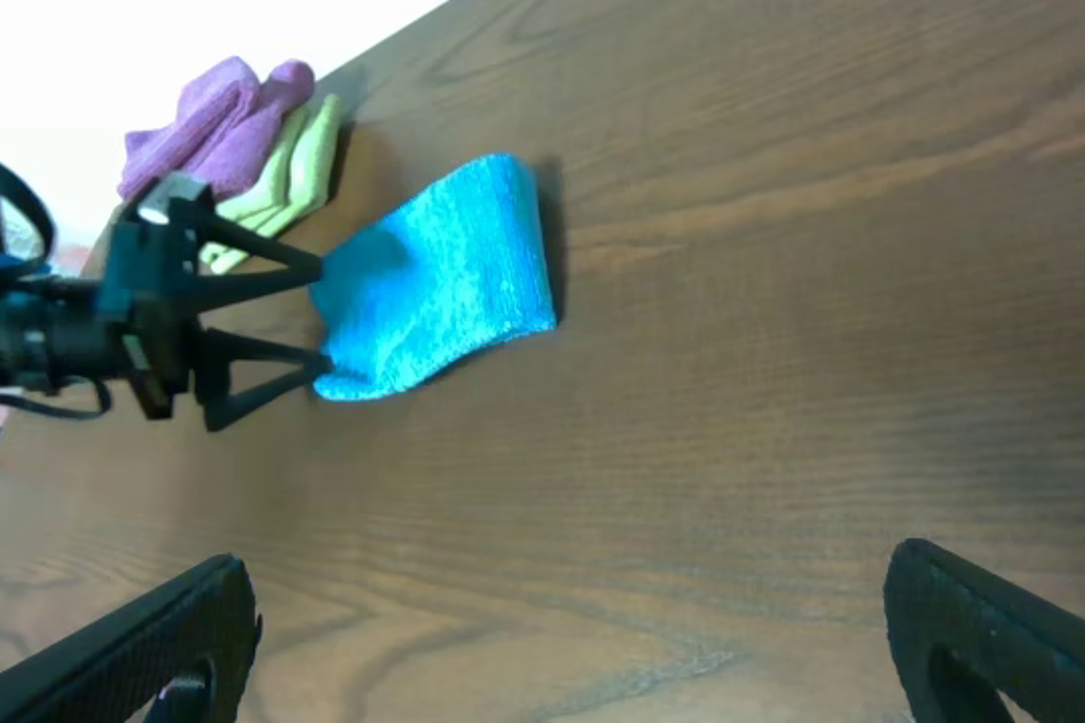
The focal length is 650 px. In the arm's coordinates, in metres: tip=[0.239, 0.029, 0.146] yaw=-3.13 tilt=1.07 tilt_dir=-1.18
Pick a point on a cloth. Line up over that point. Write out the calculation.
Cloth: at (432, 290)
Going straight down, the gripper lands at: (828, 675)
Offset right in the picture ≈ -0.171 m
Offset up in the picture ≈ 0.201 m
Picture right, in the arm's axes = (cos(yaw), sin(yaw)) = (cos(-3.13), sin(-3.13)) = (-1.000, -0.012)
Picture up, in the arm's axes = (-sin(yaw), cos(yaw)) = (0.012, -1.000)
Move = offset right × picture right + offset up × picture up = -0.171 × (-1.000, -0.012) + 0.201 × (0.012, -1.000) = (0.173, -0.199) m
Goal = tip + move = (0.239, 0.029) + (0.173, -0.199) = (0.412, -0.170) m
Distance to move = √(0.173² + (-0.199)²) = 0.264 m
Lined up before the move (within 0.02 m)? 0.264 ≥ 0.02, so no
